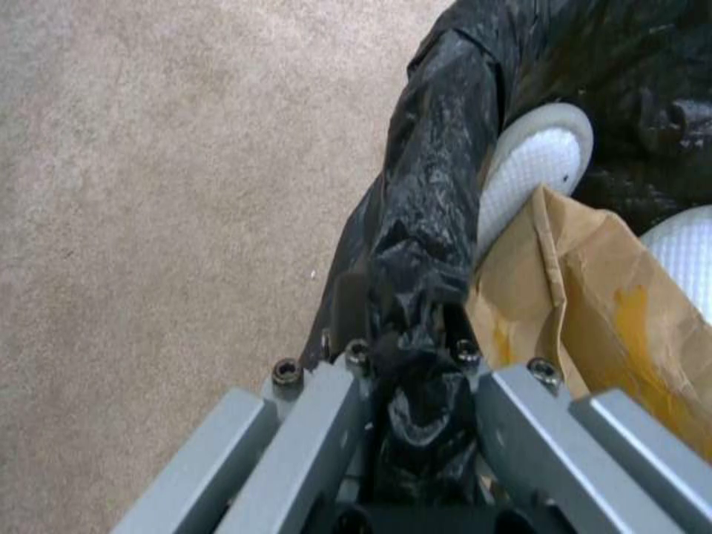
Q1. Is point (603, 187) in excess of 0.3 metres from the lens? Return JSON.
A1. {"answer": false}

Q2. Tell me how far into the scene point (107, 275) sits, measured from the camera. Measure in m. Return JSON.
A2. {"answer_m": 0.361}

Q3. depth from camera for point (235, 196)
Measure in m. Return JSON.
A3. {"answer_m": 0.431}

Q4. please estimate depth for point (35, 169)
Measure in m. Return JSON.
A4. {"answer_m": 0.380}

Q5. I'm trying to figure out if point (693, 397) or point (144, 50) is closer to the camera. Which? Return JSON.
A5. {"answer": "point (693, 397)"}

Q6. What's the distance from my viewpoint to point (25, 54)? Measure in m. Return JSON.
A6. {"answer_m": 0.424}

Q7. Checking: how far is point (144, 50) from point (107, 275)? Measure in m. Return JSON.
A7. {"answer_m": 0.249}

